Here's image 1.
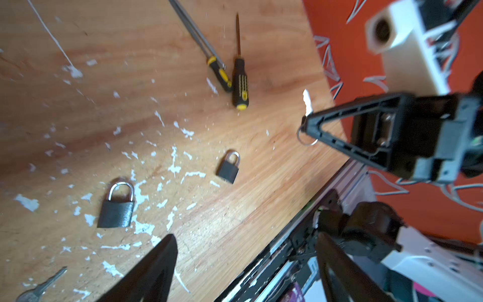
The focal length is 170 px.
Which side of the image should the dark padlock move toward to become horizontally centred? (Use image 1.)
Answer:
right
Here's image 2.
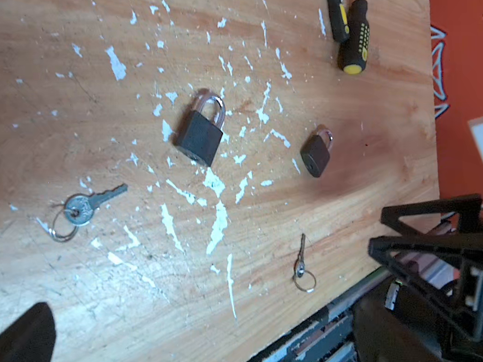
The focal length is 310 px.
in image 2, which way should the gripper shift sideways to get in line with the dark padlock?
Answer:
right
